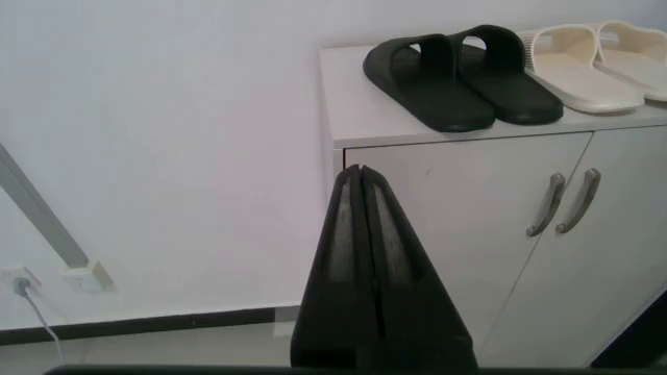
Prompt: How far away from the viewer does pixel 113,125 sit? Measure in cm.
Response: 52.8 centimetres

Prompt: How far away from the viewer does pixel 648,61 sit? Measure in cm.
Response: 36.6 centimetres

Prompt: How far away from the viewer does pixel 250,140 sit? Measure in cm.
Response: 56.3 centimetres

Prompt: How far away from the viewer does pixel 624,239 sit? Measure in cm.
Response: 41.1 centimetres

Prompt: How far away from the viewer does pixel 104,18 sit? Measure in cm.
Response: 44.4 centimetres

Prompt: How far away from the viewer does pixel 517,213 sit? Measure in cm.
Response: 35.7 centimetres

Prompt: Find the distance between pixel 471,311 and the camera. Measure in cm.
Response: 48.2 centimetres

